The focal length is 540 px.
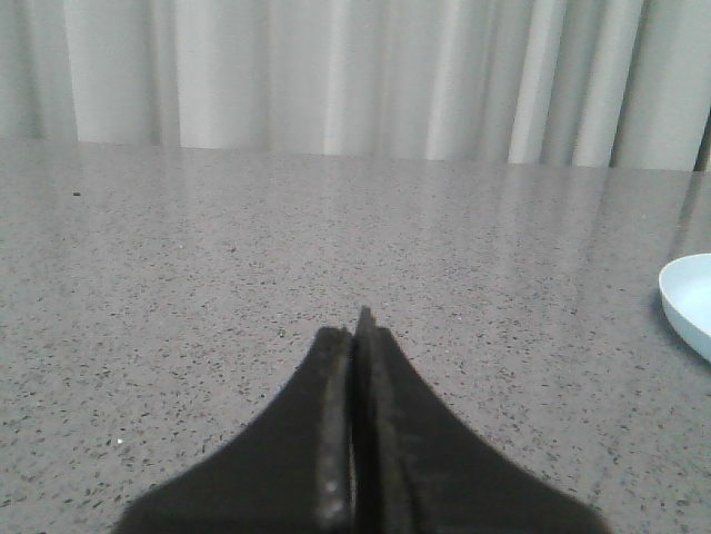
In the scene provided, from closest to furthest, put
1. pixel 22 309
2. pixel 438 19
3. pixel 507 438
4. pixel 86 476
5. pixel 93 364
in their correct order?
1. pixel 86 476
2. pixel 507 438
3. pixel 93 364
4. pixel 22 309
5. pixel 438 19

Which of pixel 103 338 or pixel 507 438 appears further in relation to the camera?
pixel 103 338

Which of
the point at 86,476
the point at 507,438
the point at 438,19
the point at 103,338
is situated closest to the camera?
the point at 86,476

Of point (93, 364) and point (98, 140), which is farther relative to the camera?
point (98, 140)

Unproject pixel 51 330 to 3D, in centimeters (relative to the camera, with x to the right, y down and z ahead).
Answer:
(-15.9, 4.6, 28.6)

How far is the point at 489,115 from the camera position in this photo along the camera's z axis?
2.306 ft

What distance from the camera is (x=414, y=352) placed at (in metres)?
0.28

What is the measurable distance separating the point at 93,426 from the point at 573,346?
236 mm

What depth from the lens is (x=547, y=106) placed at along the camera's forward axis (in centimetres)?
68.5

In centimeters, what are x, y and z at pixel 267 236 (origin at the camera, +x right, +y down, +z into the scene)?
(-6.9, -0.5, 42.3)

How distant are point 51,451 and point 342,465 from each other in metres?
0.19

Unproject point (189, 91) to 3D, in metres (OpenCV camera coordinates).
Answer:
(-0.205, -0.184, 0.671)

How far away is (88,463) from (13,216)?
30.7 centimetres

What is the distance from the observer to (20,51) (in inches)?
26.12

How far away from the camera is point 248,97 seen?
683 mm

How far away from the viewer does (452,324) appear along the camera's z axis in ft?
1.02

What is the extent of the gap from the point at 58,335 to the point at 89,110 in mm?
466

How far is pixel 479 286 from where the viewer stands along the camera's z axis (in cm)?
36.0

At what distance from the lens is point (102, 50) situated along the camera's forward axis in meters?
0.65

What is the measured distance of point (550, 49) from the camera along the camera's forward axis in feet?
2.15

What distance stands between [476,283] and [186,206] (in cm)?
26.5

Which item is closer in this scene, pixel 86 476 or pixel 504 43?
pixel 86 476

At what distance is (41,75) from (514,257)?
61.4 cm
